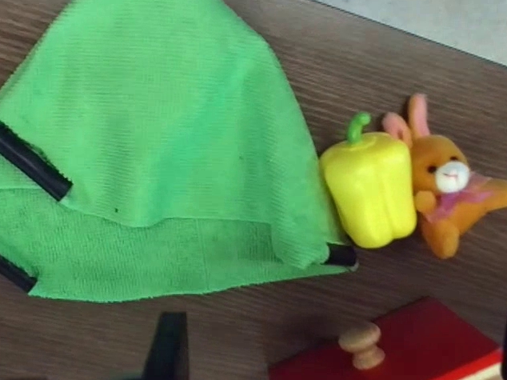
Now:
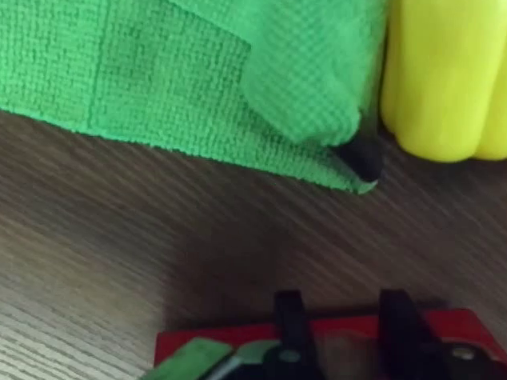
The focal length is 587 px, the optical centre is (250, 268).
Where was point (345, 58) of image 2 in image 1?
[313, 222]
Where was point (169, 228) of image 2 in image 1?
[260, 324]
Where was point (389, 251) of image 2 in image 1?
[383, 295]
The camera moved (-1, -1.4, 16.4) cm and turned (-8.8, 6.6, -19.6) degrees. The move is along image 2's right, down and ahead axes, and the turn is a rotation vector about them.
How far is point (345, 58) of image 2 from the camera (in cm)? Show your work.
Match in image 1: (313, 222)
Lens distortion: small
With the camera's turn undone = (313, 222) rotated by (8.8, -6.6, 19.6) degrees = (274, 145)
Disparity in y = 145 - 58 = 87 px
Pixels from centre = 145 - 268 = -123 px
Depth = (focal length * move down - pixels from centre * move ahead) / disparity = (587 * (-1.4) - (-123) * 16.4) / 87 = (-821.8 - (-2017.2)) / 87 = 1195.4 / 87 = 13.7 cm
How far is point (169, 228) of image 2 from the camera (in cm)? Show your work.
Match in image 1: (260, 324)
Lens distortion: small
With the camera's turn undone = (260, 324) rotated by (8.8, -6.6, 19.6) degrees = (189, 224)
Disparity in x = 189 - 169 = 20 px
Pixels from centre = 189 - 250 = -61 px
Depth = (focal length * move right - pixels from centre * move ahead) / disparity = (587 * (-1) - (-61) * 16.4) / 20 = (-587 - (-1000.4)) / 20 = 413.4 / 20 = 20.7 cm
